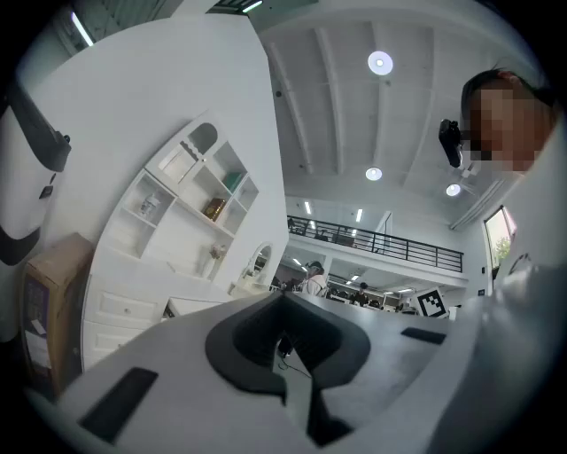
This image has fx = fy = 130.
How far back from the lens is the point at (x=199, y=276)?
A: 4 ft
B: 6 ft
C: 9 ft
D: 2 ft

A

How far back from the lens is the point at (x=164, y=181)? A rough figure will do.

2 ft

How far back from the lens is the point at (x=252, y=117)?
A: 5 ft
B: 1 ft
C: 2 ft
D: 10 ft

A

